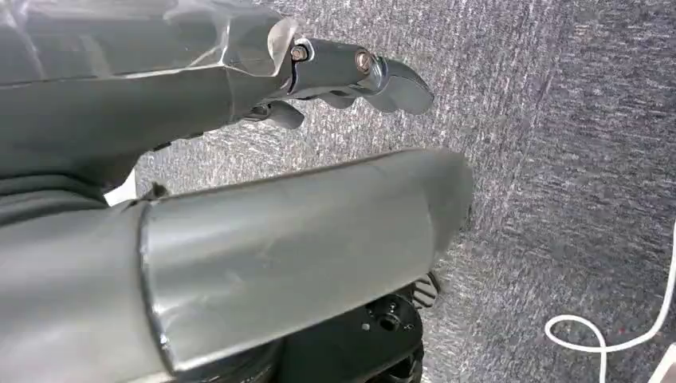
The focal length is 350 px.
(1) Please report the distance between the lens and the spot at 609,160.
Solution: around 506mm
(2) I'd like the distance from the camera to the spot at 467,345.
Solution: around 707mm
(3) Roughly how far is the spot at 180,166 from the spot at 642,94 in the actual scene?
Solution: around 1047mm
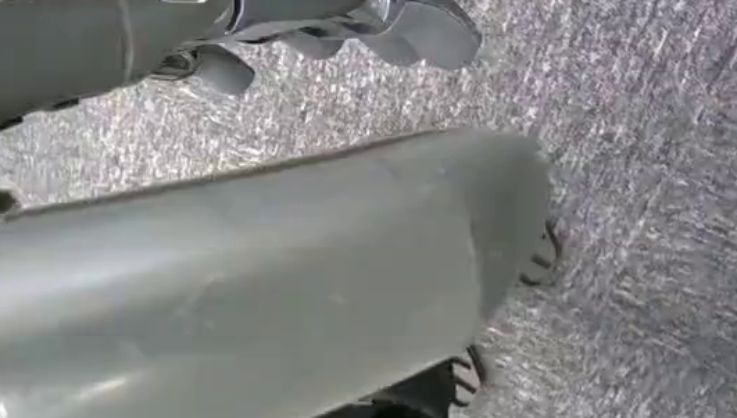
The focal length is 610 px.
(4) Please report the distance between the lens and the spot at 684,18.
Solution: around 542mm
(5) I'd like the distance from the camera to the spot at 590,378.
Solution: around 665mm
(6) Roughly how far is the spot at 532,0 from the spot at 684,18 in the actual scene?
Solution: around 132mm
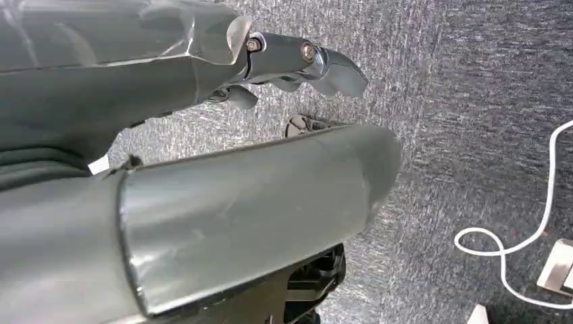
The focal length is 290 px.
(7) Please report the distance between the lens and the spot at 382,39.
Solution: around 578mm
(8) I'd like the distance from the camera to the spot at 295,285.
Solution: around 275mm
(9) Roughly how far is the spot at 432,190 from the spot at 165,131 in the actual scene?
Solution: around 808mm
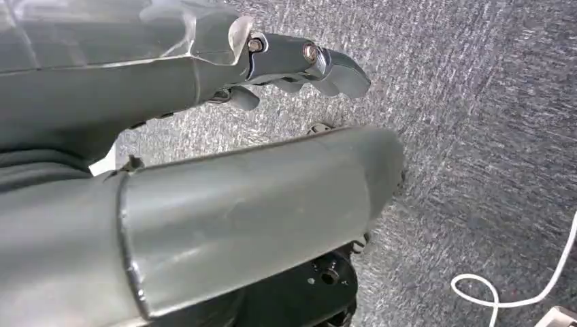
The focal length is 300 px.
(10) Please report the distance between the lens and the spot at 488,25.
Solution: around 486mm
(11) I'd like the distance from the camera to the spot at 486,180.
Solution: around 547mm
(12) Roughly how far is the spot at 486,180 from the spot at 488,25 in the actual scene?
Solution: around 270mm
